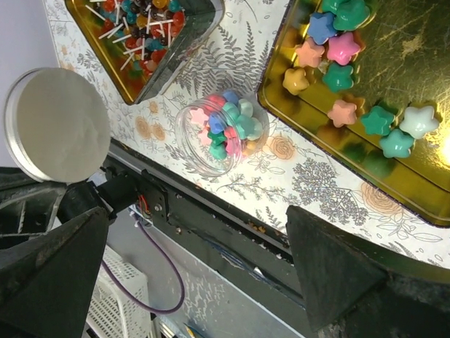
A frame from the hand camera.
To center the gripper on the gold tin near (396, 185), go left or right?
right
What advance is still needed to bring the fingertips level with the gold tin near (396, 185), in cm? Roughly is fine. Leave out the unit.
6
